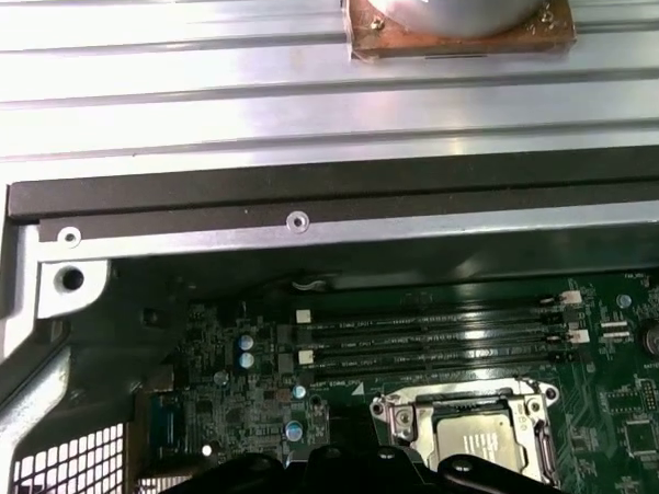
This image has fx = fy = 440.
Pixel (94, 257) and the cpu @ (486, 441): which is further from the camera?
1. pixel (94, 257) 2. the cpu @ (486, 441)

2

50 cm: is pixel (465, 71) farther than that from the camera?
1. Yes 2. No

2

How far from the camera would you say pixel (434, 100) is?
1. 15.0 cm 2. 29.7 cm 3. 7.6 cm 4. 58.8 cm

2

